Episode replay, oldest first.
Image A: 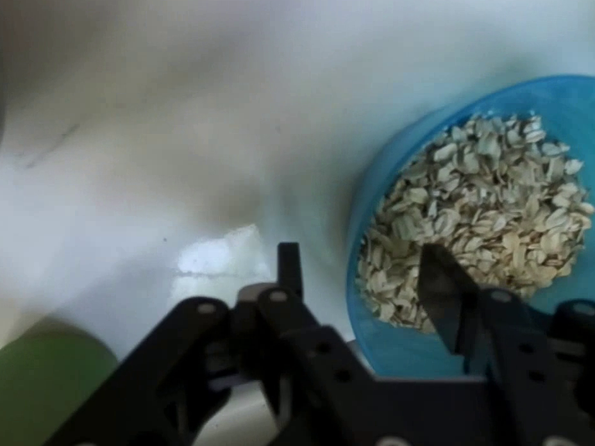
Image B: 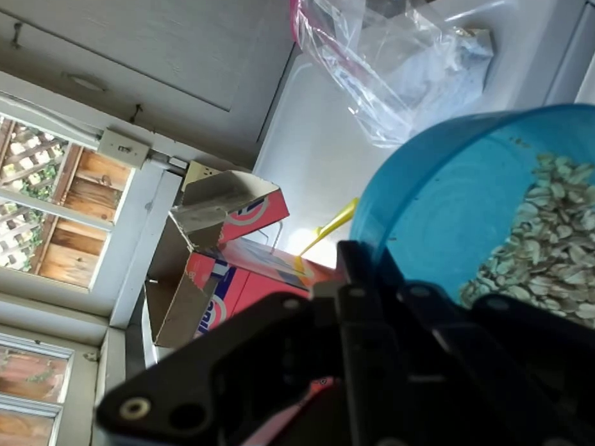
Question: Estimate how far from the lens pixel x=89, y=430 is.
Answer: about 0.08 meters

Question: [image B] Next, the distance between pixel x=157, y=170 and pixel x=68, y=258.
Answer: about 1.51 meters

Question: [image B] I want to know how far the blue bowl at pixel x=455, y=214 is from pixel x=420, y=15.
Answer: about 0.39 meters

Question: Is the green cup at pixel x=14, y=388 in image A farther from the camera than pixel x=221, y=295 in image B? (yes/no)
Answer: no

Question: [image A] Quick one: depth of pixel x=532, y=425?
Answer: about 0.08 meters

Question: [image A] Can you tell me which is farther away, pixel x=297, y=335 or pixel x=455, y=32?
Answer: pixel x=455, y=32

